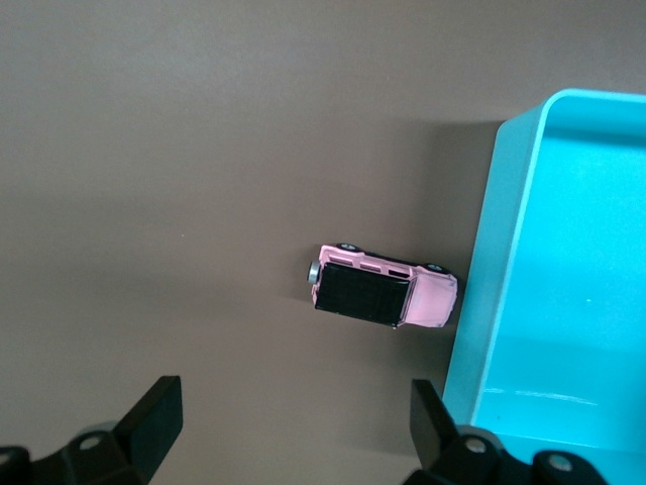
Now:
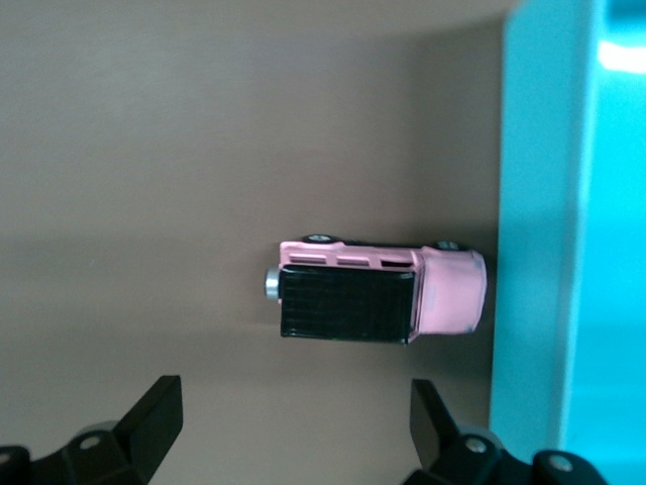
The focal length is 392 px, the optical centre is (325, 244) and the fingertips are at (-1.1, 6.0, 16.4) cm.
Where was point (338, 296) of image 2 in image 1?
[358, 288]
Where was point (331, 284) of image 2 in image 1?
[354, 280]
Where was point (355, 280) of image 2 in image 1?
[370, 280]
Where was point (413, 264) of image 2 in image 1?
[409, 275]
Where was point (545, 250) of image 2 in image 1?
[491, 281]
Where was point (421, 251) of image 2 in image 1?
[416, 268]
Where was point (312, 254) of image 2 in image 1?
[343, 257]
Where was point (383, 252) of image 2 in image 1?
[390, 264]
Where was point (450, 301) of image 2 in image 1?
[429, 304]
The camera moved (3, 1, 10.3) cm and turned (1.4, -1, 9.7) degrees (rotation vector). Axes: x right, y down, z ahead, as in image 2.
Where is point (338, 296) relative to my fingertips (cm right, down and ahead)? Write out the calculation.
Match in image 1: (358, 288)
Lens distortion: small
Corrected for the turn = (358, 288) rotated by (-1.4, 1, -9.7) degrees = (373, 291)
Disparity in x = 373 - 338 = 35 px
Pixels from centre = 373 - 325 = 48 px
Depth = (focal length · move right - pixels from centre · move ahead) / disparity = (392 · 3 - 48 · 10.3) / 35 = (1176 - 494.4) / 35 = 681.6 / 35 = 19.5 cm
Right of the camera = (x - centre x) · depth / focal length = (338 - 325) · 19.5 / 392 = 0.6 cm
Down from the camera = (y - centre y) · depth / focal length = (296 - 244) · 19.5 / 392 = 2.6 cm
From the fingertips = (right, down, depth) - fingertips = (0.6, 2.6, 19.5) - (-1.1, 6.0, 16.4) = (1.7, -3.4, 3.1) cm
Between the fingers? no
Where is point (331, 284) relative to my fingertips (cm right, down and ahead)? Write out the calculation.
Match in image 1: (354, 280)
Lens distortion: small
Corrected for the turn = (354, 280) rotated by (-1.4, 1, -9.7) degrees = (367, 284)
Disparity in x = 367 - 331 = 36 px
Pixels from centre = 367 - 325 = 42 px
Depth = (focal length · move right - pixels from centre · move ahead) / disparity = (392 · 3 - 42 · 10.3) / 36 = (1176 - 432.6) / 36 = 743.4 / 36 = 20.6 cm
Right of the camera = (x - centre x) · depth / focal length = (331 - 325) · 20.6 / 392 = 0.3 cm
Down from the camera = (y - centre y) · depth / focal length = (284 - 244) · 20.6 / 392 = 2.1 cm
From the fingertips = (right, down, depth) - fingertips = (0.3, 2.1, 20.6) - (-1.1, 6.0, 16.4) = (1.4, -3.9, 4.2) cm
Between the fingers? no
